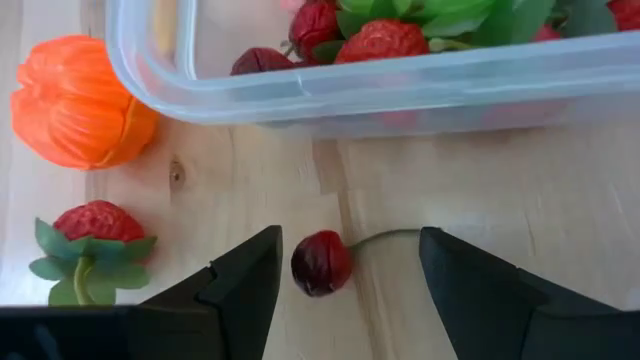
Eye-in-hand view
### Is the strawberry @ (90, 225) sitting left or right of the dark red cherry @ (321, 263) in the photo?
Left

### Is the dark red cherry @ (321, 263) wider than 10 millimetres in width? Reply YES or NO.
YES

